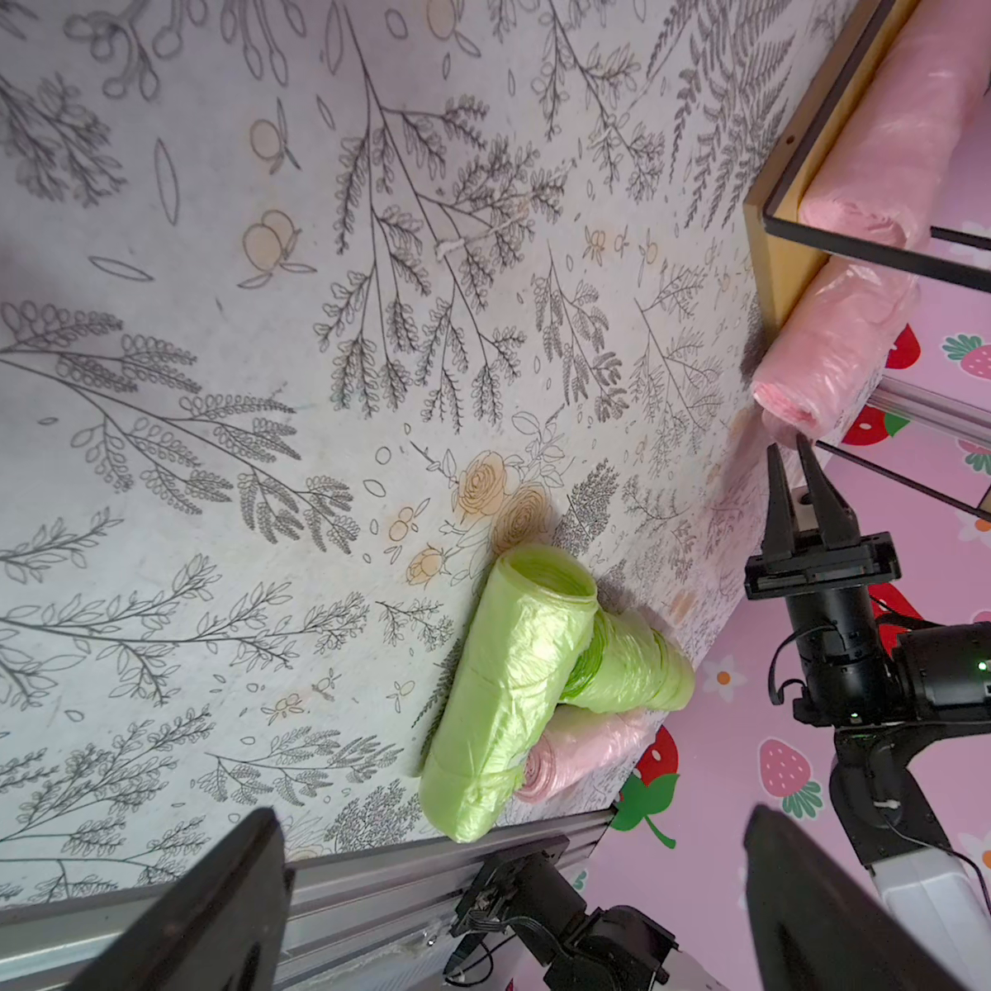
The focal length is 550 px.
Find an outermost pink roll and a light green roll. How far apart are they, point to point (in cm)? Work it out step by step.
Outermost pink roll: at (817, 373), depth ≈ 35.0 cm
Light green roll: at (537, 610), depth ≈ 23.6 cm
Difference in the image plane ≈ 21.8 cm
Depth difference = 35.0 - 23.6 = 11.4 cm
Distance = √(difference in the image plane² + depth difference²) = √(21.8² + 11.4²) = 24.6 cm
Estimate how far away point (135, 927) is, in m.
0.058
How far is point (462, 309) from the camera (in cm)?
17.9
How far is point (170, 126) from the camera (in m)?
0.107
